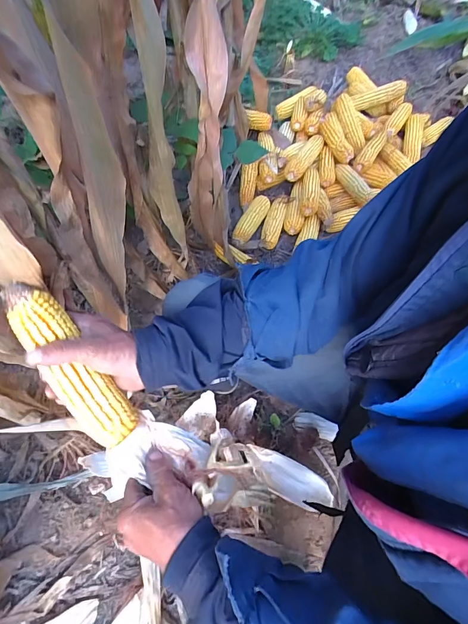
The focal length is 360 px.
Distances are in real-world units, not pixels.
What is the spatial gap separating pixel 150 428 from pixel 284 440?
1.620ft

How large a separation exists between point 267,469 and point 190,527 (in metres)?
0.495

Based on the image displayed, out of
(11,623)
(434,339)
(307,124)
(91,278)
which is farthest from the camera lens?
(307,124)

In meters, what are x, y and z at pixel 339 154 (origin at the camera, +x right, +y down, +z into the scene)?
(0.345, -0.517, 1.183)

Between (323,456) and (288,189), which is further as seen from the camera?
(288,189)

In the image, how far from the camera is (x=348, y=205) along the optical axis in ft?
3.731

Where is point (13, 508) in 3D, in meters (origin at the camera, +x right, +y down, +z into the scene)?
(-0.478, 0.426, 0.783)

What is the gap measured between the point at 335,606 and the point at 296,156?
1182 millimetres

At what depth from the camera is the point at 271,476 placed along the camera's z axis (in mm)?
790

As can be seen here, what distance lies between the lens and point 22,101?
0.396 metres

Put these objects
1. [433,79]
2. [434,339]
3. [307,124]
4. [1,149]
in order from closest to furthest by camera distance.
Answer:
[434,339] < [1,149] < [307,124] < [433,79]

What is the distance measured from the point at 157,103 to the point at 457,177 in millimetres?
504

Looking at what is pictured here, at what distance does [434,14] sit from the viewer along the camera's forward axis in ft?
5.867

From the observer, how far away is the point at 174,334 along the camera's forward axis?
0.382m

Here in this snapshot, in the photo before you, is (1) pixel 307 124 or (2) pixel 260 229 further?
(1) pixel 307 124

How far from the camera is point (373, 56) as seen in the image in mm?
1608

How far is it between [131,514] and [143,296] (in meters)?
0.715

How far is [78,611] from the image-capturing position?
2.320ft

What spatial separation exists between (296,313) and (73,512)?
27.71 inches

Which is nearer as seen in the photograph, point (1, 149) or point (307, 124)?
point (1, 149)

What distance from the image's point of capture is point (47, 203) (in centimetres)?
50.3

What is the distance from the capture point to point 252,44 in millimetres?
929

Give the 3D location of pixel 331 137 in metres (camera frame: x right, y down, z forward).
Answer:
(0.332, -0.594, 1.229)
